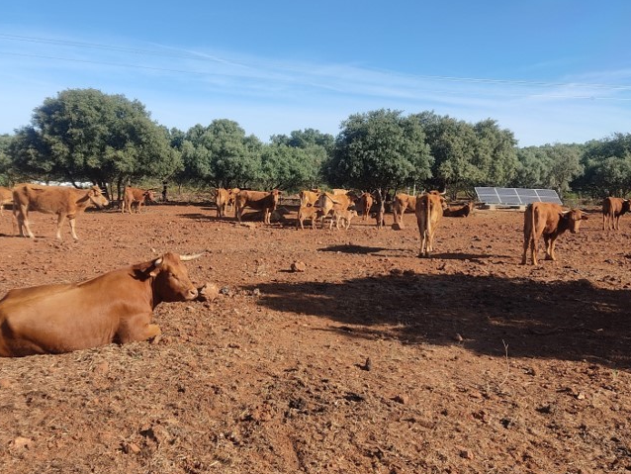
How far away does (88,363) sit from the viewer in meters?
5.89

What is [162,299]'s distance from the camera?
7393mm

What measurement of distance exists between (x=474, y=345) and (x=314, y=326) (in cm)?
254

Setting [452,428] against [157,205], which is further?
[157,205]

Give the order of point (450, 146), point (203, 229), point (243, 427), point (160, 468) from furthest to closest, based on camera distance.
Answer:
point (450, 146)
point (203, 229)
point (243, 427)
point (160, 468)

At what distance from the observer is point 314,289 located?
1049 cm

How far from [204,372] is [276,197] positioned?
20.9 meters

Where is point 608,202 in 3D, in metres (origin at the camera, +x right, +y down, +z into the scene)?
(15.30, -1.79, 25.96)

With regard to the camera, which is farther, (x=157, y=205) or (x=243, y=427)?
(x=157, y=205)

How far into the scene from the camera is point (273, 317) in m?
8.44

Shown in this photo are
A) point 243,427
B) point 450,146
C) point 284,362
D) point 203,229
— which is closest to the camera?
point 243,427

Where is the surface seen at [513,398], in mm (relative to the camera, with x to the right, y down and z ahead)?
(2273, 1850, 5578)

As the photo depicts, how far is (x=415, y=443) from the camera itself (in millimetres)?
4475

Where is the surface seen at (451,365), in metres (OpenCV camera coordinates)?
(1.83, 1.73, 6.55)

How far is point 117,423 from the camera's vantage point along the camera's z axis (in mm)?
4553

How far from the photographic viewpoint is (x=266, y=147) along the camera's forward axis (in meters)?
51.8

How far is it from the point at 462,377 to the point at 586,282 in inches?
265

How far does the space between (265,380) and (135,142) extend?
1336 inches

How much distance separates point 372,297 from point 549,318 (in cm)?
326

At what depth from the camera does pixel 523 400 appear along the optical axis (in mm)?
5536

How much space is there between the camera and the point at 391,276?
1186 cm

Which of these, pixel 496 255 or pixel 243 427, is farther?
pixel 496 255

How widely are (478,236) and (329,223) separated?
22.7 feet
